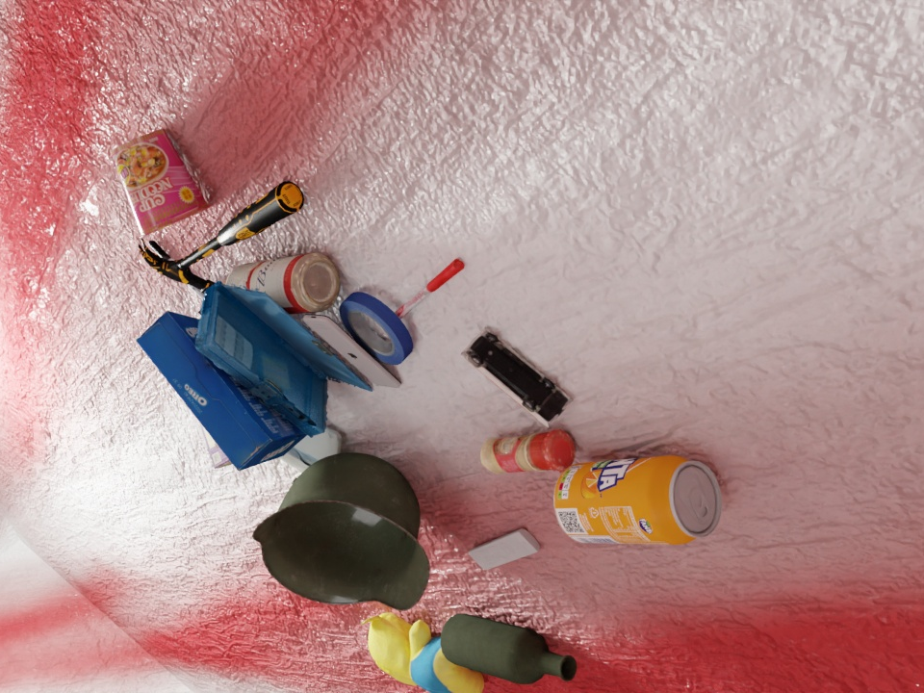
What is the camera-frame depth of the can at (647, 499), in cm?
82.9
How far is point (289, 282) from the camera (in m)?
1.01
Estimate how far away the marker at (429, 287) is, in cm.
91.3
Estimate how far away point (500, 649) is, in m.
1.15
